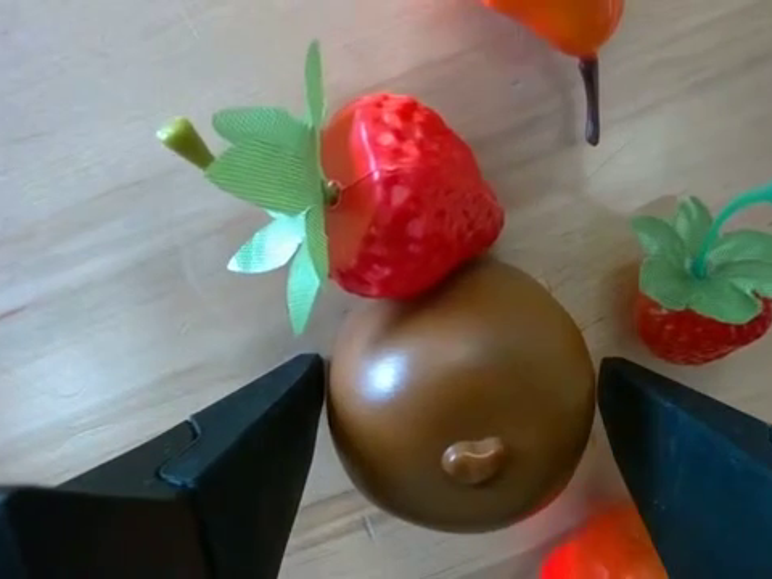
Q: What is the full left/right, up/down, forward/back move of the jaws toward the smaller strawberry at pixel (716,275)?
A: Right 4.2 centimetres / up 2.8 centimetres / back 1.3 centimetres.
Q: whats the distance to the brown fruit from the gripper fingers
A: 2.8 centimetres.
